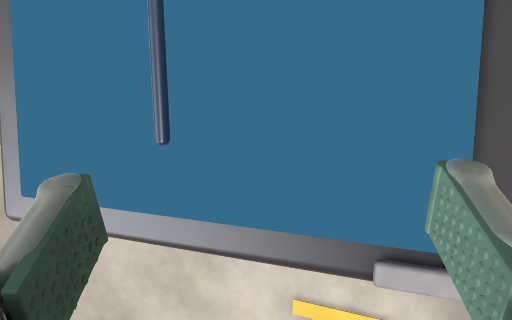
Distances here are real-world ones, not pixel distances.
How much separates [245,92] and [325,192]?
75 mm

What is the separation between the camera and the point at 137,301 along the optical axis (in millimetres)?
1468

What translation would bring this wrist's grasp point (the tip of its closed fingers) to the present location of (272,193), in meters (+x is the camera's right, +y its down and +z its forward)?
(0.008, 0.008, 0.138)

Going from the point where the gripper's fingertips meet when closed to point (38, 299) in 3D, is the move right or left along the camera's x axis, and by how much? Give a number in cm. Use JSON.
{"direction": "left", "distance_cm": 4.9}

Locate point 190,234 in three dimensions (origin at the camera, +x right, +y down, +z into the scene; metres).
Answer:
(-0.043, 0.049, 0.306)

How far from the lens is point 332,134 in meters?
0.255

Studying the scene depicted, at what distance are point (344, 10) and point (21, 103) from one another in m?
0.251

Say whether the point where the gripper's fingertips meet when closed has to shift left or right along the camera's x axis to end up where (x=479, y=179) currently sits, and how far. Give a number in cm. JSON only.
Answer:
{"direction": "right", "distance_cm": 5.5}

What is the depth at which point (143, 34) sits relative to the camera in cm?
29.8

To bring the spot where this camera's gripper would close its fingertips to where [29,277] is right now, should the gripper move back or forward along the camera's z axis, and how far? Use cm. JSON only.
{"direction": "back", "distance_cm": 3.7}

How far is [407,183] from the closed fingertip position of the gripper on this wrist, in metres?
0.131

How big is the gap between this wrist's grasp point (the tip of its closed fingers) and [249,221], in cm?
14.9

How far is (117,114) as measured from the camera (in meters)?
0.314

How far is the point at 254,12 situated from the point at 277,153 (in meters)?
0.082

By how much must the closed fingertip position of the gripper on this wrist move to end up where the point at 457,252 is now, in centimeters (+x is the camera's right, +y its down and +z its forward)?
(4.9, 1.2, -1.9)

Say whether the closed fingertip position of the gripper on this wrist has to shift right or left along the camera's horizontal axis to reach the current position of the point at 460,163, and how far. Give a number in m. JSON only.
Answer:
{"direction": "right", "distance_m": 0.052}

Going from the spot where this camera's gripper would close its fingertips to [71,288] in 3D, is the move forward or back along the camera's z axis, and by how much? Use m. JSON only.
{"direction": "back", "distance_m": 0.020}

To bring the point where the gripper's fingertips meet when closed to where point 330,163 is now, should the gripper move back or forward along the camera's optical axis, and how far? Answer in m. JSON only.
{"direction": "forward", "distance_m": 0.121}

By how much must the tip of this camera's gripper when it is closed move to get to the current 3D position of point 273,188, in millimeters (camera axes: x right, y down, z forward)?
(8, 5, 137)

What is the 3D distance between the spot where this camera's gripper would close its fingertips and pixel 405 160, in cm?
13.0
